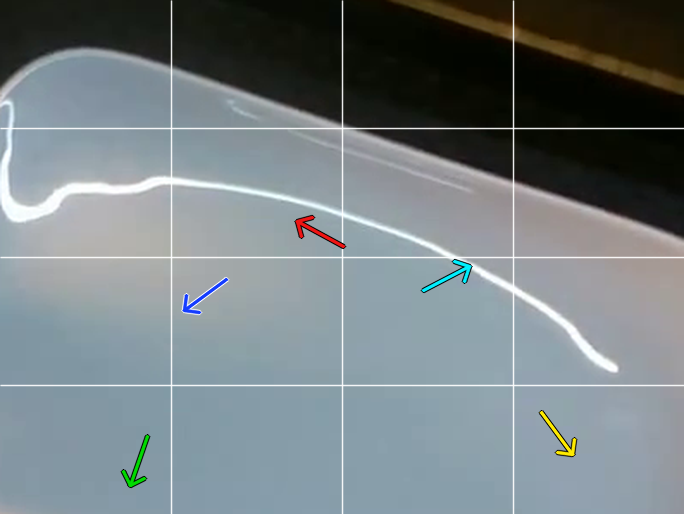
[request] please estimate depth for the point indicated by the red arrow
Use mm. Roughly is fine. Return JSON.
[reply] {"value_mm": 467}
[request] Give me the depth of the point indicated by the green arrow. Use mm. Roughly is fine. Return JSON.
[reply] {"value_mm": 415}
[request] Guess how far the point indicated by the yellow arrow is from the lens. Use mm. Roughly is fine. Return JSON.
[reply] {"value_mm": 442}
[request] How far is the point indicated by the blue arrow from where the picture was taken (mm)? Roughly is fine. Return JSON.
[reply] {"value_mm": 446}
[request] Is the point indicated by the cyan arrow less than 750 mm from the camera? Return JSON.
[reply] {"value": true}
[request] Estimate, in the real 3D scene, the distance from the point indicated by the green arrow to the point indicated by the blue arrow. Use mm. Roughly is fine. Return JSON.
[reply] {"value_mm": 57}
